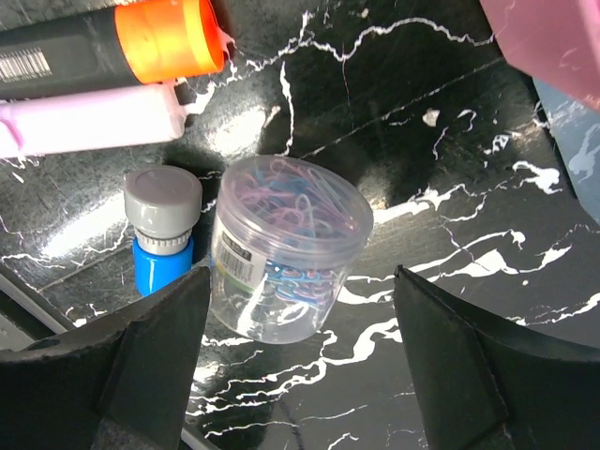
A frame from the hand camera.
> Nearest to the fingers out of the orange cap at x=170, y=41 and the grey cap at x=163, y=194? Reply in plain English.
Measured against the orange cap at x=170, y=41 and the grey cap at x=163, y=194, the gripper tips sit closer to the grey cap.
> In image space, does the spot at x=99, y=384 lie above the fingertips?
No.
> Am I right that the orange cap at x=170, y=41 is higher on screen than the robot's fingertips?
Yes.
